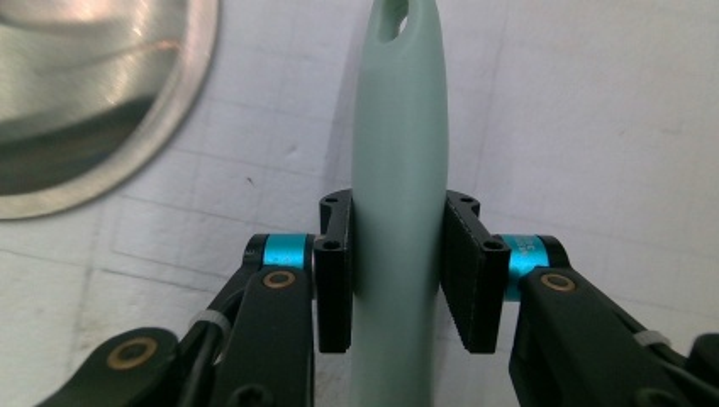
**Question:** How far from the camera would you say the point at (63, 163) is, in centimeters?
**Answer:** 12.1 centimeters

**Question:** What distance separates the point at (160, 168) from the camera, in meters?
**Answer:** 0.125 meters

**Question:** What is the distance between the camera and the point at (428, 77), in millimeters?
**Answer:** 83 millimeters

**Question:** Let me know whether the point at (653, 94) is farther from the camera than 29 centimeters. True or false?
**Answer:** false

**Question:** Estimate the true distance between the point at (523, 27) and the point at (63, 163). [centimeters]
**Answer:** 16.1 centimeters

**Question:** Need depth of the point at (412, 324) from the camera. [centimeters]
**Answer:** 8.8 centimeters

